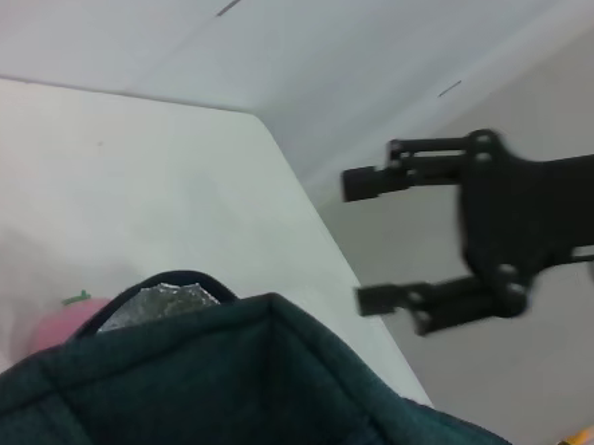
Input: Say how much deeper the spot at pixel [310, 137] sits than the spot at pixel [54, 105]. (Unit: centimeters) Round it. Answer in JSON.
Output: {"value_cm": 51}
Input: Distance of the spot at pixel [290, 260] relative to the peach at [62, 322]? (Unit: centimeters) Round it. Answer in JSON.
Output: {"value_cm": 34}
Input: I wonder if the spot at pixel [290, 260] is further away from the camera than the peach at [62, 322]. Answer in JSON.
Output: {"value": true}
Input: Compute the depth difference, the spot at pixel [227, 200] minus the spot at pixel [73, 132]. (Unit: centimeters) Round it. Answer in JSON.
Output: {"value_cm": 15}
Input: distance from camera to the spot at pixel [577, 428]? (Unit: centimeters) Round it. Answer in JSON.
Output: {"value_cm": 150}
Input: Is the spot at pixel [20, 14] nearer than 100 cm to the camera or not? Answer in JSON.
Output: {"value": true}
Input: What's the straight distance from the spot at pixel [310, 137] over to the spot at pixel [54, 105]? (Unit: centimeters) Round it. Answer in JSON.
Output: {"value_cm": 54}
